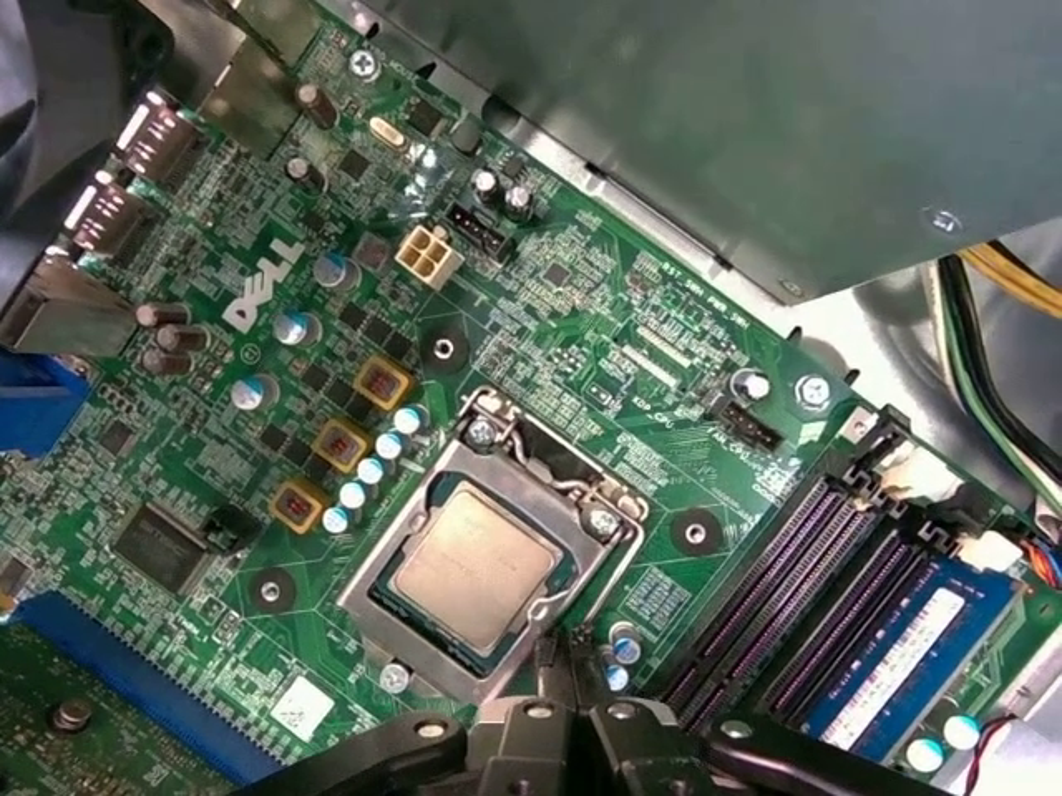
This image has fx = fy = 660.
[request] If someone accidentally deleted half the image and the chip near (x=153, y=539) vanished, which half went, right or left?
[reply] left
[request] Which thirds line could the chip near (x=153, y=539) reach without crossing the centre of the frame: right or left?
[reply] left
